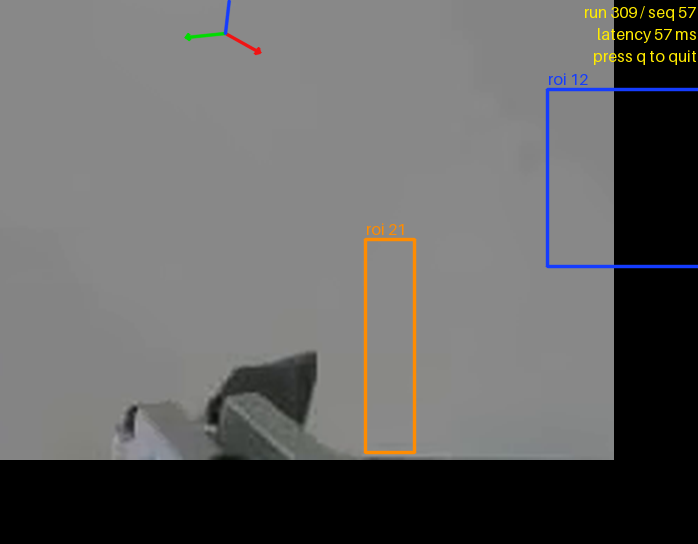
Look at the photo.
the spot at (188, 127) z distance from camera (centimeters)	65.5
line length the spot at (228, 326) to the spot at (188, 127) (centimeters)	14.1
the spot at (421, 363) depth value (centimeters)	65.8
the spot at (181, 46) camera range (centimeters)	64.9
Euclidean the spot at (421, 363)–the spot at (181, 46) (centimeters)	27.7
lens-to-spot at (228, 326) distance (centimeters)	67.0
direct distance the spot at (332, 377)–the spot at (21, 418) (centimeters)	22.0
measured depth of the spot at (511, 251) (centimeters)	63.9
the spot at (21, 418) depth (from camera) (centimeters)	69.8
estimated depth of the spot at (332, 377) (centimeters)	66.6
